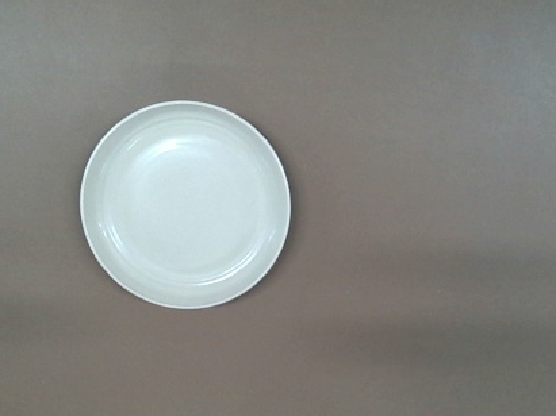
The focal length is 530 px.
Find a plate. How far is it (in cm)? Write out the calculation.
Location: (187, 192)
Edge pixels: (80, 205), (290, 205)
Apparent size = 290 - 80 = 210 px
True size ≈ 19.9 cm
Depth = focal length * true size / apparent size = 530 * 19.9 / 210 = 50.2 cm
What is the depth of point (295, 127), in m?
0.501
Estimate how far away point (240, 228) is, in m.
0.517
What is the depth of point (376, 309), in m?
0.537
